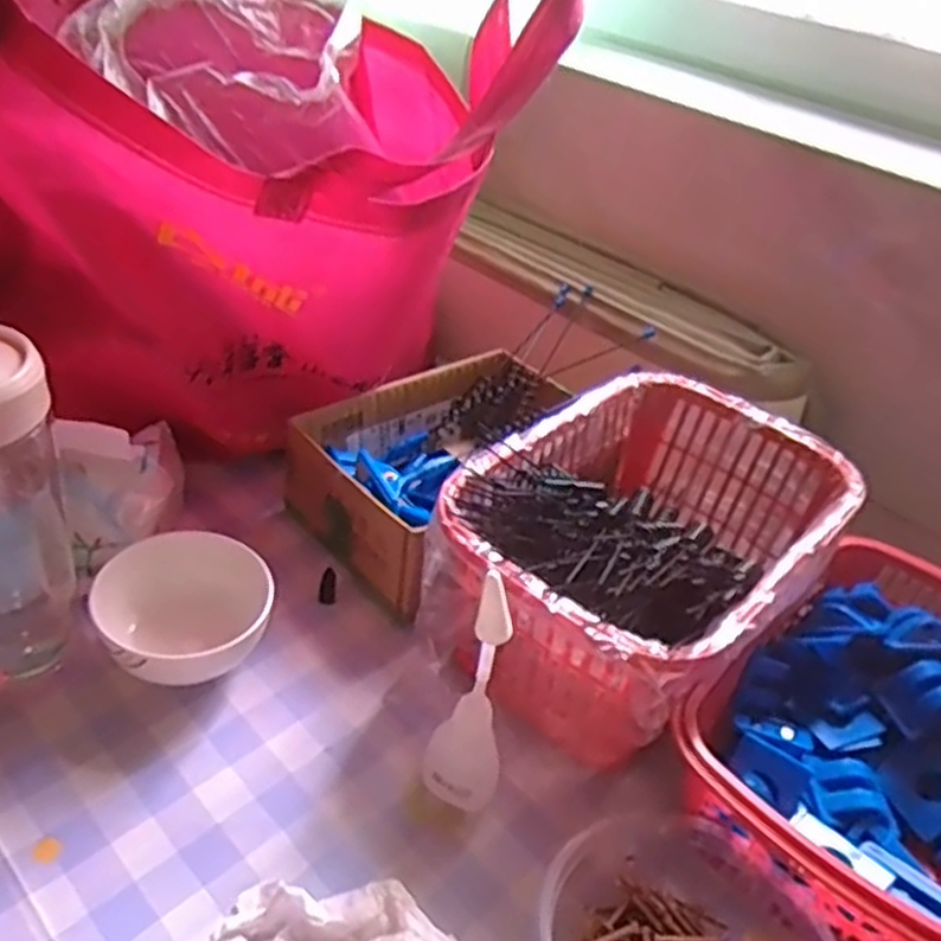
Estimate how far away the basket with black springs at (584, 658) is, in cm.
48.3
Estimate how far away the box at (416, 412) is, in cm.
56.1
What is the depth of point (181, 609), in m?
0.433
